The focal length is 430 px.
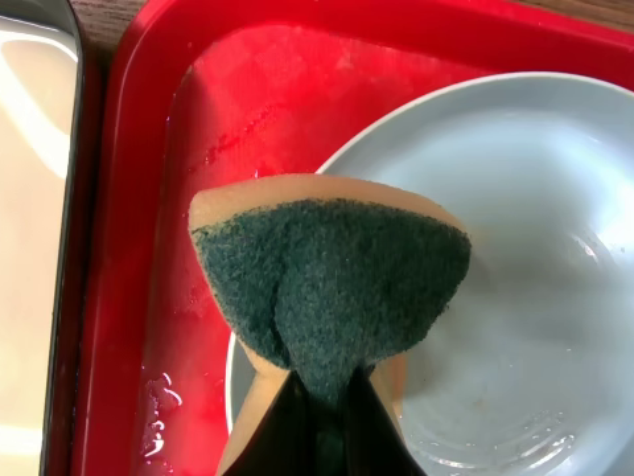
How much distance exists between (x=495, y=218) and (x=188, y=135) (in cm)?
10.5

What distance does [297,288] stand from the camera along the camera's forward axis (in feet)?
0.267

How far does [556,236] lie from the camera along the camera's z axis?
0.149 meters

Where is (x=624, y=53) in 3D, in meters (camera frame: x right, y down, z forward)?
(0.097, -0.058, 0.131)

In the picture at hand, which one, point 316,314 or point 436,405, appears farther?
point 436,405

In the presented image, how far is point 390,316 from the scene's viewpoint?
85mm

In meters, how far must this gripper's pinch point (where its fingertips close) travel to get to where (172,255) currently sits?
0.069

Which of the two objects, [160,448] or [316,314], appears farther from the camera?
[160,448]

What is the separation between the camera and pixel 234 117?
134 millimetres

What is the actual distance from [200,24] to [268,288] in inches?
3.35

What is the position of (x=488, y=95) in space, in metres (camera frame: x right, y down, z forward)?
(0.052, -0.043, 0.128)

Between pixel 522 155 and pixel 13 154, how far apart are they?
0.159 meters

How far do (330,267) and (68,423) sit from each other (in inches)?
3.81

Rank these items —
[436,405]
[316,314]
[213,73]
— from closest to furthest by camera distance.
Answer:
[316,314] → [213,73] → [436,405]

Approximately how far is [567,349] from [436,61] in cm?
11.4

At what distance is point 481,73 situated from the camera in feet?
0.464

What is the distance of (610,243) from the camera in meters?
0.152

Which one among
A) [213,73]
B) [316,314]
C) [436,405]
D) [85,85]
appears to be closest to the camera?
[316,314]

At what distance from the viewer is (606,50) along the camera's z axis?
130 millimetres

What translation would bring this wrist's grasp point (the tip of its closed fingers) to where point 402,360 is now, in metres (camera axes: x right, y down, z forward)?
(0.028, 0.008, 0.053)

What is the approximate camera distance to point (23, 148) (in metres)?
0.127

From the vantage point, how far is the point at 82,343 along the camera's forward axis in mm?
123

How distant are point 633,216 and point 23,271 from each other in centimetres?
20.4

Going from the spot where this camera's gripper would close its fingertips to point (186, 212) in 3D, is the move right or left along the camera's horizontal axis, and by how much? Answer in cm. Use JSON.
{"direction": "left", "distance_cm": 4.2}

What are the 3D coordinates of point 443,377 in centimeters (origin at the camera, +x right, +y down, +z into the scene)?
(4.5, 5.0, 15.1)

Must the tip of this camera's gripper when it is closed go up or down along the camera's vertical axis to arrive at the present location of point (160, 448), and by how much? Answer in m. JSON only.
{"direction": "down", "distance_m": 0.037}

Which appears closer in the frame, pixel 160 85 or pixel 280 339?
pixel 280 339
